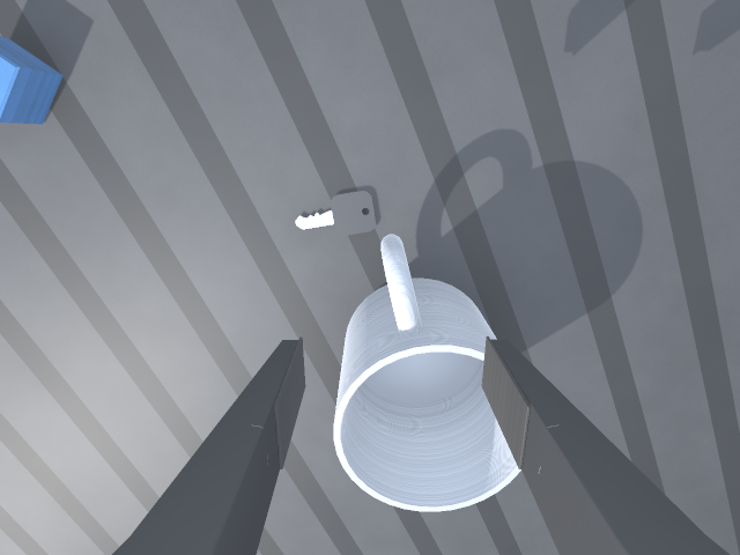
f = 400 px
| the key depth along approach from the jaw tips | 4.5 inches. |
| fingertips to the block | 8.0 inches. |
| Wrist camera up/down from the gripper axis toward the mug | Down. |
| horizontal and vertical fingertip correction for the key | Left 0.8 inches, then up 0.9 inches. |
